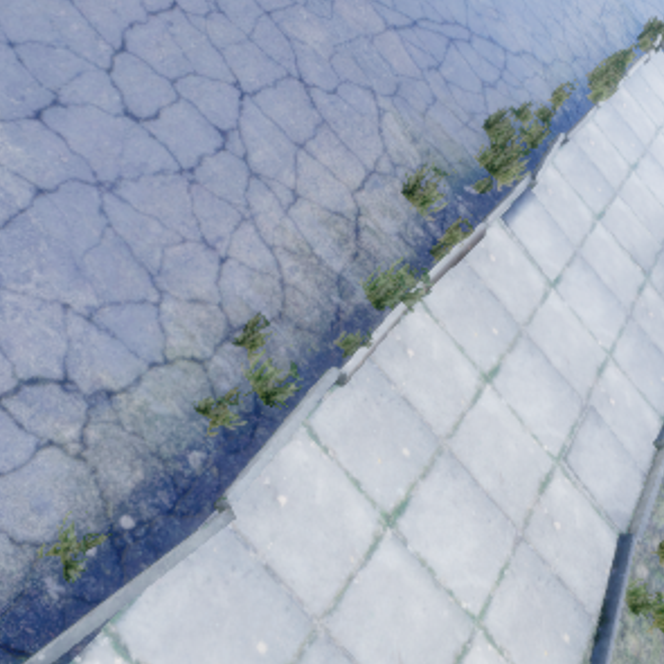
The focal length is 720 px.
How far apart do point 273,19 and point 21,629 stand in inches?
239

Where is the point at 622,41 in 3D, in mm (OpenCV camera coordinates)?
(5132, -5118, 13430)

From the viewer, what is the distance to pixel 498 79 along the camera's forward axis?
31.9ft

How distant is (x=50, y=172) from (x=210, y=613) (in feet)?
10.2

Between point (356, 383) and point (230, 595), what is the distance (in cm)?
203

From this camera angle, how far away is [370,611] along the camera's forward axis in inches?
188

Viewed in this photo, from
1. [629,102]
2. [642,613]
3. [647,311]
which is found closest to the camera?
[642,613]

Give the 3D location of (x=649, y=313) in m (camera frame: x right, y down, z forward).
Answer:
(3.93, -0.19, 9.21)

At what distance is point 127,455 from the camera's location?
4.28 m

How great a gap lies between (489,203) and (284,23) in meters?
2.88

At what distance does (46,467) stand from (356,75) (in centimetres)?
545

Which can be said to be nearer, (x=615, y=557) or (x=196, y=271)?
(x=196, y=271)

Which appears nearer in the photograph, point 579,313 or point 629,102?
point 579,313

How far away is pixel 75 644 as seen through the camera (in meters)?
3.62

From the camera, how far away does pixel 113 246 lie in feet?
16.2

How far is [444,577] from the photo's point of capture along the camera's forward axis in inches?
209

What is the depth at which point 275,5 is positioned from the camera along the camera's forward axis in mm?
7466

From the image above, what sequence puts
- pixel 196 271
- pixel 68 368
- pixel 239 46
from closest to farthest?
pixel 68 368 → pixel 196 271 → pixel 239 46

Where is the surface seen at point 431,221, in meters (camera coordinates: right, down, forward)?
(0.97, -1.08, 7.33)

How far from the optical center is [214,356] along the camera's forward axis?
500 centimetres

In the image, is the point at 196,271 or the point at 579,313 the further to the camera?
the point at 579,313

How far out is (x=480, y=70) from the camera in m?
9.54

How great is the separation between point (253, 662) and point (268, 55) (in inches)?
213
